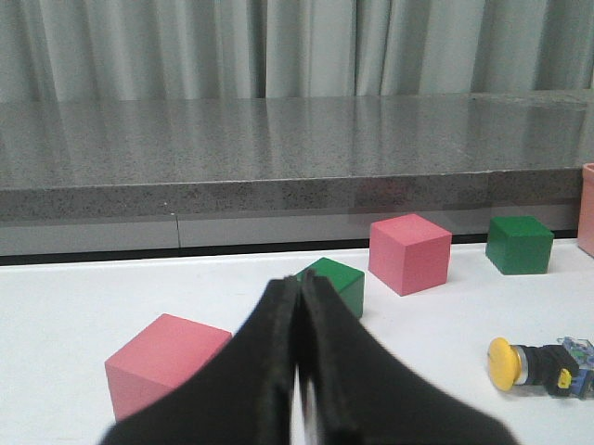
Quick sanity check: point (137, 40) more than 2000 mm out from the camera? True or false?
false
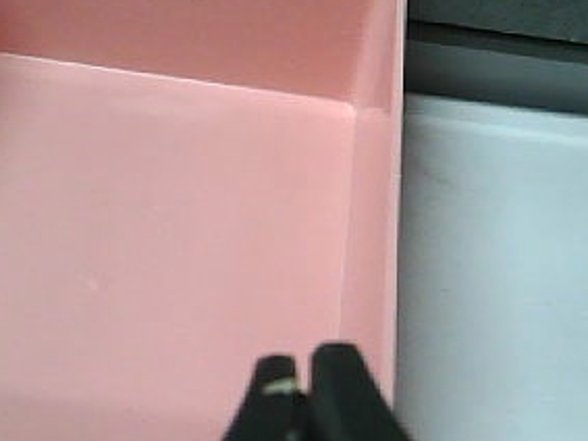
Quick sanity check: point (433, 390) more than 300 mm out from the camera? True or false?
true
